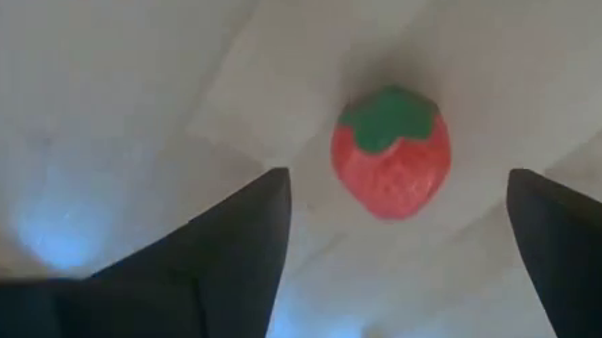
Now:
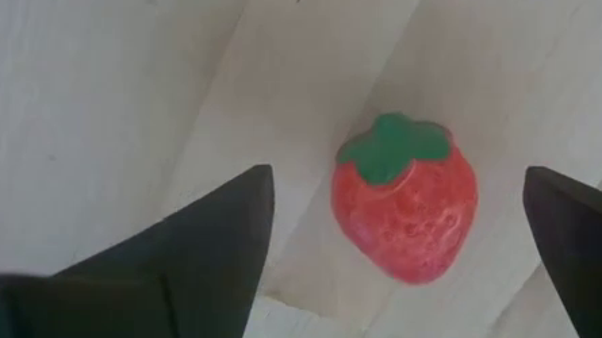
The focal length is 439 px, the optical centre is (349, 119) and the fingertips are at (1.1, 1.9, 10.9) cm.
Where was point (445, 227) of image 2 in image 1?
[417, 191]
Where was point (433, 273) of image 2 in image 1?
[404, 216]
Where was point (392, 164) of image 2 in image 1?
[382, 137]
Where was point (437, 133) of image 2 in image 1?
[424, 117]
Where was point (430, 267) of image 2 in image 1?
[402, 213]
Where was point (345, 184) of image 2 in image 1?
[342, 141]
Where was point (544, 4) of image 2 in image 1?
[555, 5]
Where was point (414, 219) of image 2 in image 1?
[393, 182]
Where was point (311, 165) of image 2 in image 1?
[317, 107]
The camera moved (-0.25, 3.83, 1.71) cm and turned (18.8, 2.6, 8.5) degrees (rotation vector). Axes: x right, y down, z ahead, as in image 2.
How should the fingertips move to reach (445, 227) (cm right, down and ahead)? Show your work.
Match in image 1: (417, 191)
Lens distortion: small
Without the rotation = (417, 191) rotated by (-18.8, -2.6, -8.5) degrees = (426, 341)
Disparity in y = 341 − 227 = 114 px
Pixels from centre = 341 − 119 = 222 px
Depth = (focal length × move down − pixels from centre × move ahead) / disparity = (439 × 3.83 − 222 × 1.71) / 114 = (1681.37 − 379.62) / 114 = 1301.75 / 114 = 11.4 cm
Right of the camera = (x − centre x) × depth / focal length = (445 − 349) × 11.4 / 439 = 2.5 cm
Down from the camera = (y − centre y) × depth / focal length = (227 − 119) × 11.4 / 439 = 2.8 cm
From the fingertips = (right, down, depth) − fingertips = (2.5, 2.8, 11.4) − (1.1, 1.9, 10.9) = (1.4, 0.9, 0.5) cm
Between the fingers? maybe
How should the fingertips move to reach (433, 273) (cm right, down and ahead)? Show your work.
Match in image 1: (404, 216)
Lens distortion: small
Without the rotation = (404, 216) rotated by (-18.8, -2.6, -8.5) degrees = (417, 374)
Disparity in y = 374 − 273 = 101 px
Pixels from centre = 374 − 119 = 255 px
Depth = (focal length × move down − pixels from centre × move ahead) / disparity = (439 × 3.83 − 255 × 1.71) / 101 = (1681.37 − 436.05) / 101 = 1245.32 / 101 = 12.3 cm
Right of the camera = (x − centre x) × depth / focal length = (433 − 349) × 12.3 / 439 = 2.4 cm
Down from the camera = (y − centre y) × depth / focal length = (273 − 119) × 12.3 / 439 = 4.3 cm
From the fingertips = (right, down, depth) − fingertips = (2.4, 4.3, 12.3) − (1.1, 1.9, 10.9) = (1.3, 2.4, 1.4) cm
Between the fingers? no
